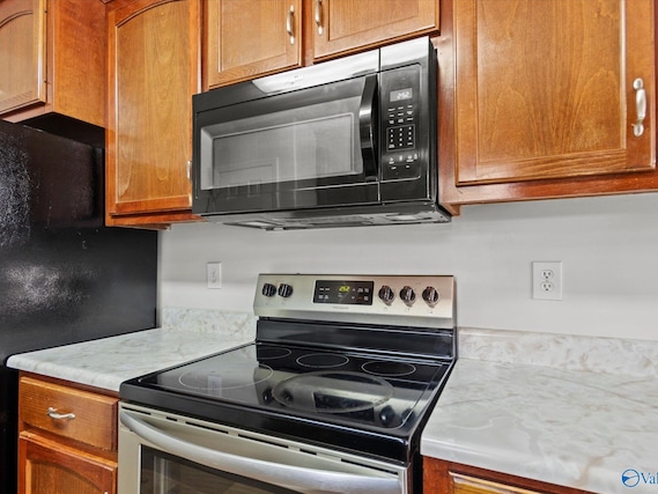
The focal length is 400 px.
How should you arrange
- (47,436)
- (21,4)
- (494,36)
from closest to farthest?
1. (494,36)
2. (47,436)
3. (21,4)

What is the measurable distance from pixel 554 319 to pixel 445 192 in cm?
52

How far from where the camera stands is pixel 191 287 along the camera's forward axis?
178 centimetres

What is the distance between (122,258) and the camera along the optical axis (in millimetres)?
1675

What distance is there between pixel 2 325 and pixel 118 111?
33.1 inches

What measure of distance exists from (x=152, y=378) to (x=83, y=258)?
715 millimetres

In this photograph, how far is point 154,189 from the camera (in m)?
1.43

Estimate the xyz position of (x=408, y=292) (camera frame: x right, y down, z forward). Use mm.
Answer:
(257, 145, 1304)

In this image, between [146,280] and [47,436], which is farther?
[146,280]

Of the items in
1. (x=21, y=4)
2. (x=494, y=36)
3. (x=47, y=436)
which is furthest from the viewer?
(x=21, y=4)

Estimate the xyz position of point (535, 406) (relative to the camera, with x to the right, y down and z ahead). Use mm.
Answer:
(450, 347, 885)

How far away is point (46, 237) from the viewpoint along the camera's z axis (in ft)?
4.60

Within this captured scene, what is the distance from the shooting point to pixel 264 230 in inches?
63.5

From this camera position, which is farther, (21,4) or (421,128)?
(21,4)

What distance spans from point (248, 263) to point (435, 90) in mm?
978

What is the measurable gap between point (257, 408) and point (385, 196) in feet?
1.95

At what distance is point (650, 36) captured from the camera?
0.85 metres

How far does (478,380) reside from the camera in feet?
3.49

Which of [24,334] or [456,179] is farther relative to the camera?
[24,334]

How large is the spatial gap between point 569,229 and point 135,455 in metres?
1.32

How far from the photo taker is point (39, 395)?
48.1 inches

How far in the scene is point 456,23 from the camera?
3.40 feet

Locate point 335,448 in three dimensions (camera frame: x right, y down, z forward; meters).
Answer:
(0.01, 0.39, 0.78)
